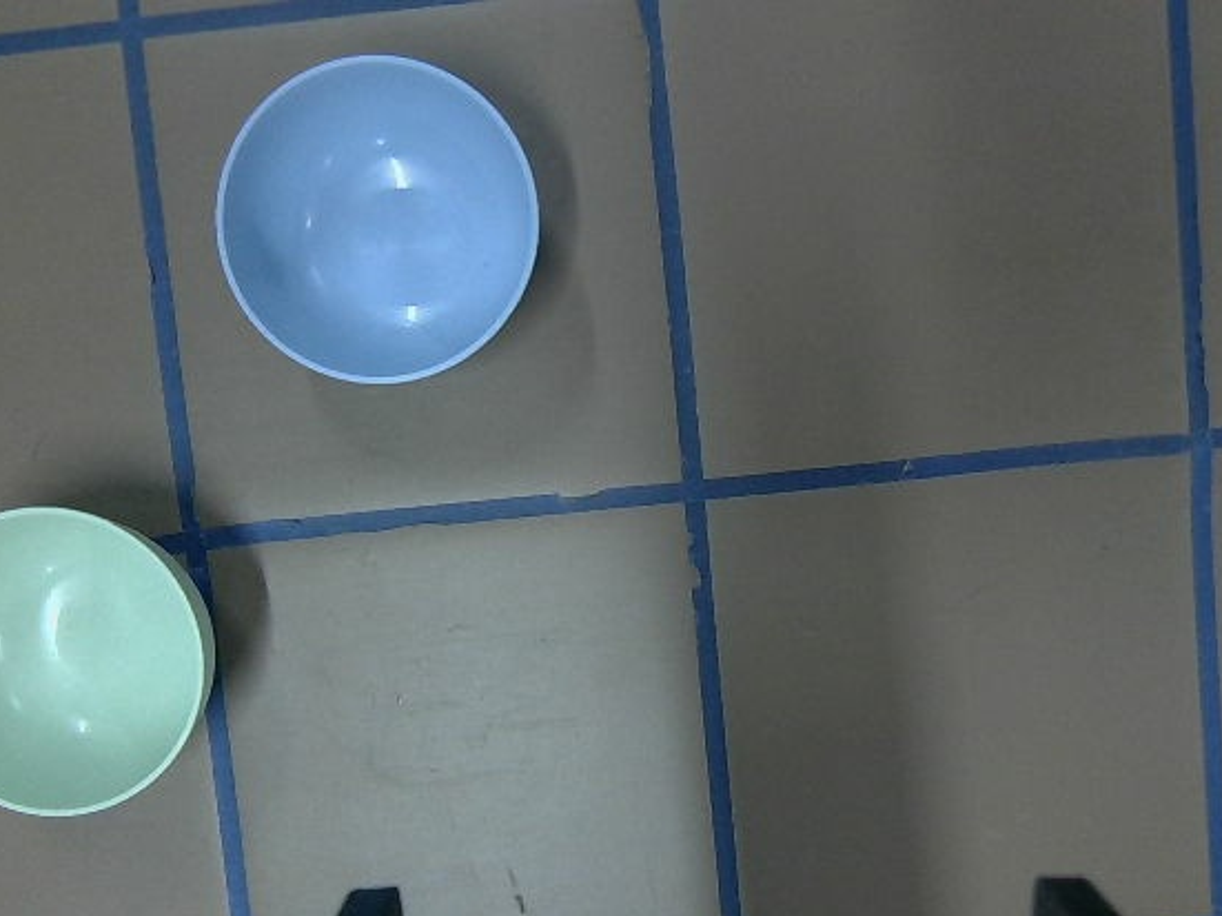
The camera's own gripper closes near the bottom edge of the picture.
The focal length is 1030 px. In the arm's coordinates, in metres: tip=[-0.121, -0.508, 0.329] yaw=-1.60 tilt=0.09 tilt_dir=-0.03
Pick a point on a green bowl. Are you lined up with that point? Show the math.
Green bowl: at (65, 655)
Where the gripper would land: (663, 636)
Gap right in the image ≈ -0.287 m
Gap up in the image ≈ -0.004 m
Image right, in the arm's axes = (cos(yaw), sin(yaw)) = (cos(-1.60), sin(-1.60)) = (-0.029, -1.000)
Image up, in the arm's axes = (-sin(yaw), cos(yaw)) = (1.000, -0.029)
Move = gap right * image right + gap up * image up = -0.287 * (-0.029, -1.000) + (-0.004) * (1.000, -0.029) = (0.004, 0.287) m
New position = tip + move = (-0.121, -0.508) + (0.004, 0.287) = (-0.117, -0.221) m
Distance to move = sqrt(0.004^2 + 0.287^2) = 0.287 m
Lined up (within 0.02 m)? 0.287 >= 0.02, so no
